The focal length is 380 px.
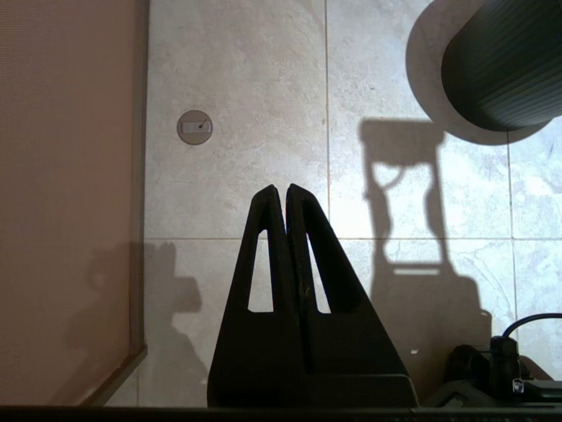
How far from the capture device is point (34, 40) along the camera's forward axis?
31.5cm

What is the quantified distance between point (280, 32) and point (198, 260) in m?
0.41

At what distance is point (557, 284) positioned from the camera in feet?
2.16

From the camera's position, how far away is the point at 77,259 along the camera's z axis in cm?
39.8

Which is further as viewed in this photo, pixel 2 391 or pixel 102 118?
pixel 102 118

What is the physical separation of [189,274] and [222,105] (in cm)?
28.5

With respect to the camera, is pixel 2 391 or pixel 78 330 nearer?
pixel 2 391

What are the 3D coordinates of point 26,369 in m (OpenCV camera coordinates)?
(-0.230, 0.143, 0.318)

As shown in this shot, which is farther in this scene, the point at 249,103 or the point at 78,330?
the point at 249,103

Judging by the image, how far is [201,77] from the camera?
62.8cm

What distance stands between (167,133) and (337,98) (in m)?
0.29

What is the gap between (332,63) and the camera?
0.65 metres

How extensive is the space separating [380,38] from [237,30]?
0.25 metres

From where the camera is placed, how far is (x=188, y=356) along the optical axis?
0.59 metres

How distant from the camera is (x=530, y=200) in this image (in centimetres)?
66.5

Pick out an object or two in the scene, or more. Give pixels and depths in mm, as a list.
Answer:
- bin (518, 71): 500 mm

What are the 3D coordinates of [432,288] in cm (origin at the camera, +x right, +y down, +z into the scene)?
(24.3, 12.6, 63.8)

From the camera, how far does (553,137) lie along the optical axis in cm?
67.8
